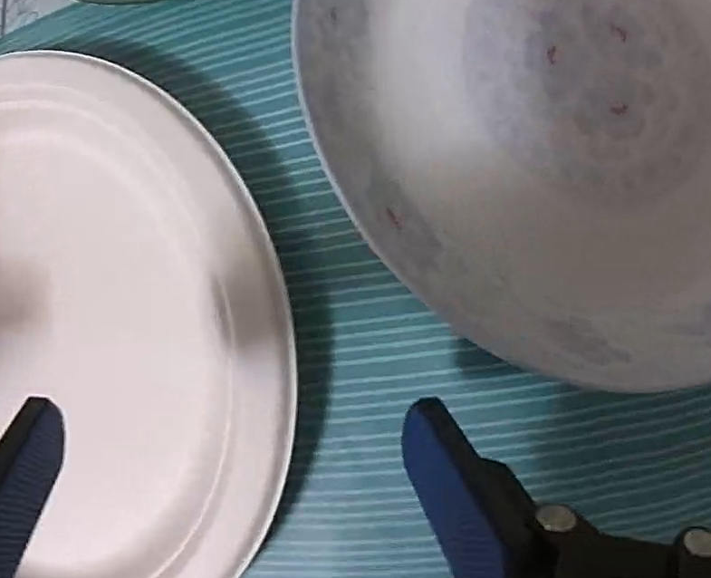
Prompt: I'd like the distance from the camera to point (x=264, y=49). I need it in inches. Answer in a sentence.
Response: The range from the camera to point (x=264, y=49) is 6.6 in.

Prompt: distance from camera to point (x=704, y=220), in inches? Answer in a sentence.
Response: Point (x=704, y=220) sits 5.4 in from the camera.

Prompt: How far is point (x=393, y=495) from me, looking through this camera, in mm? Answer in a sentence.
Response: The estimated depth of point (x=393, y=495) from the camera is 158 mm.

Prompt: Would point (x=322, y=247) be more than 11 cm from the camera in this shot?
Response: Yep

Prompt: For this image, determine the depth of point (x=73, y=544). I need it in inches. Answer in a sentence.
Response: The distance from the camera to point (x=73, y=544) is 6.8 in.

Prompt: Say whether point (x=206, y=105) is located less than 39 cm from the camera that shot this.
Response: Yep

